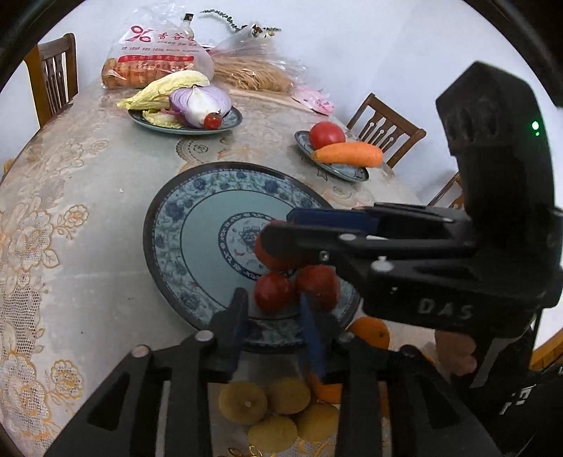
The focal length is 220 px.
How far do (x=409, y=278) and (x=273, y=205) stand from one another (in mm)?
157

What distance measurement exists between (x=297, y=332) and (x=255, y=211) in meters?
0.109

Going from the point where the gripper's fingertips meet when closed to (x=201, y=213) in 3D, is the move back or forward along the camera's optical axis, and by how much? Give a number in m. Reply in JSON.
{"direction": "forward", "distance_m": 0.033}

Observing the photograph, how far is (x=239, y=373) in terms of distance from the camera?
0.108 m

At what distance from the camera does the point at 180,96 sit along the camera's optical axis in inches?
8.20

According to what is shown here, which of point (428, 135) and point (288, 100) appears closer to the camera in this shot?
point (288, 100)

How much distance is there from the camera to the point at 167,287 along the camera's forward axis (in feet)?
0.355

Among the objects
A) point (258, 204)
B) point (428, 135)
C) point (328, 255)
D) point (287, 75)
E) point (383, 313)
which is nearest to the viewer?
point (383, 313)

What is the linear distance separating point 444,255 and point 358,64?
157.9 cm

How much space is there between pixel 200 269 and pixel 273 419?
102 millimetres

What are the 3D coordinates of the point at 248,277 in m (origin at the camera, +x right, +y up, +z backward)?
(-0.016, -0.026, -0.146)

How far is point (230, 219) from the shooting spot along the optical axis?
172 millimetres

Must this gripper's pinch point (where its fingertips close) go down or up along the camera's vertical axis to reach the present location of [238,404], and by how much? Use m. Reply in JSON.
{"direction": "down", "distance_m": 0.042}

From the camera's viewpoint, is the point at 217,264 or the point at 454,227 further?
the point at 217,264

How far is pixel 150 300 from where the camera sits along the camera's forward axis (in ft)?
0.374

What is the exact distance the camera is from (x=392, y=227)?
127mm

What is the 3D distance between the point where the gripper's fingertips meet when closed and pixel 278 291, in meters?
0.013

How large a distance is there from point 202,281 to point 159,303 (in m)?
0.031

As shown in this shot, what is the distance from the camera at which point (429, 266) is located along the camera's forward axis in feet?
0.214

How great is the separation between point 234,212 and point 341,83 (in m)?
1.464

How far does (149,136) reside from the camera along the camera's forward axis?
0.214m

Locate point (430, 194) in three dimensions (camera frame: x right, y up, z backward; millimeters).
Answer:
(908, 259, -968)

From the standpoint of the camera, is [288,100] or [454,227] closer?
[454,227]

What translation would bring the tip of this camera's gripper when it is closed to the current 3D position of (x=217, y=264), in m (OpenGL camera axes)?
(-0.037, 0.018, -0.012)

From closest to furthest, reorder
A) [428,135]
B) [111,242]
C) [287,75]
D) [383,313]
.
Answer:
1. [383,313]
2. [111,242]
3. [287,75]
4. [428,135]

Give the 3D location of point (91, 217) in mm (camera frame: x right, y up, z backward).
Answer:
(-143, 18, -125)

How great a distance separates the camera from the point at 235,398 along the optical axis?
0.081 m
